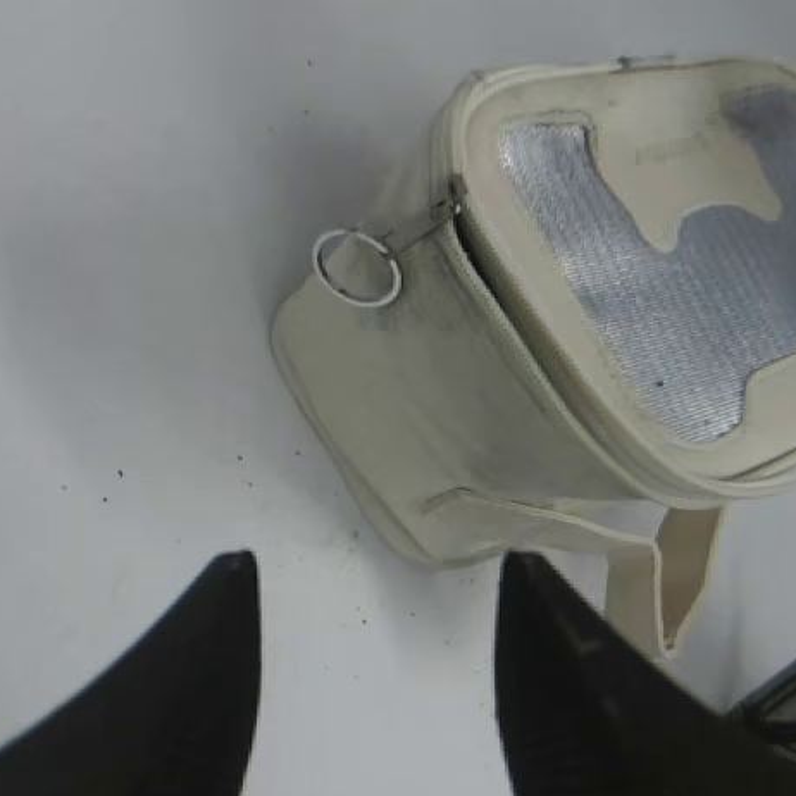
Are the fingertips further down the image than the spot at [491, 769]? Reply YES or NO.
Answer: NO.
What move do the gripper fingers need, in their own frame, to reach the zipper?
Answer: 2.4 centimeters to the right, 3.5 centimeters up and 13.4 centimeters forward from the fingertips.
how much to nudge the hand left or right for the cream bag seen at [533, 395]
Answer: Maybe 4.4 centimeters to the right.
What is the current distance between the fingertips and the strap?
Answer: 22.7 centimeters in a straight line.
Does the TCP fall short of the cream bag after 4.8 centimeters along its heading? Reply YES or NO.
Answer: YES
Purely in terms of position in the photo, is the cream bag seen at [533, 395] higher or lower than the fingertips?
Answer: The cream bag seen at [533, 395] is higher in the photo.
